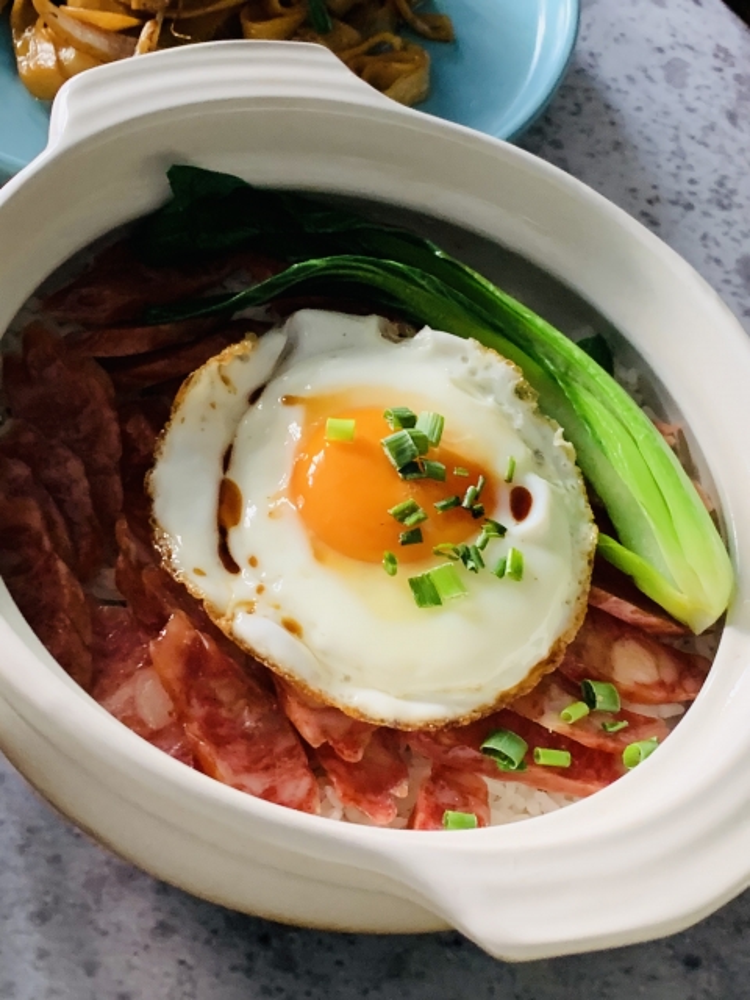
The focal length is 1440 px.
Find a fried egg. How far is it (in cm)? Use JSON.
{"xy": [339, 528], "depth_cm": 30.7}
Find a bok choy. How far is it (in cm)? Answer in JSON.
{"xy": [488, 317], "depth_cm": 33.4}
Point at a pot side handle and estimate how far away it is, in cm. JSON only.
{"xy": [203, 85], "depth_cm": 30.8}
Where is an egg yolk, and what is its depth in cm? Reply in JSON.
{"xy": [374, 489], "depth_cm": 30.9}
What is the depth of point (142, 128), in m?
0.304
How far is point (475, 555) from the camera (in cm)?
30.4
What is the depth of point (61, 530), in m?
0.299
